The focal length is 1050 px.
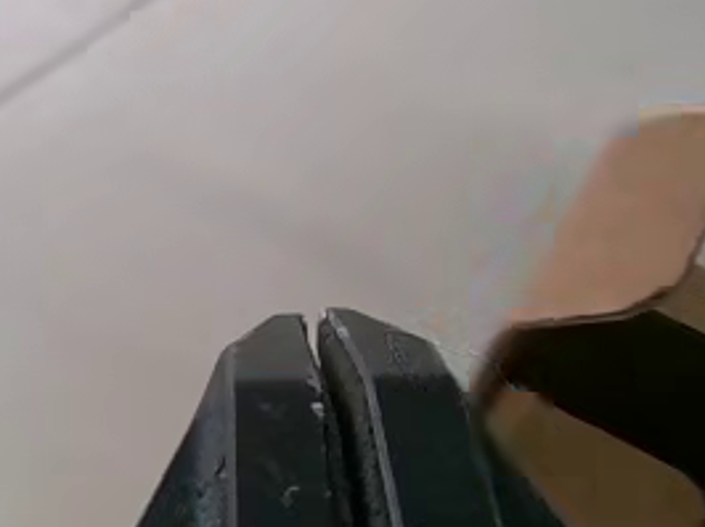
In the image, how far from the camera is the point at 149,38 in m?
0.330

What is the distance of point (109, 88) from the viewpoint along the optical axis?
0.310m

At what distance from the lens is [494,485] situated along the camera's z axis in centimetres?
6.8

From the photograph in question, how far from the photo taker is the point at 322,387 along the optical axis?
0.078 metres

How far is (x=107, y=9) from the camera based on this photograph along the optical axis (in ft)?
1.108
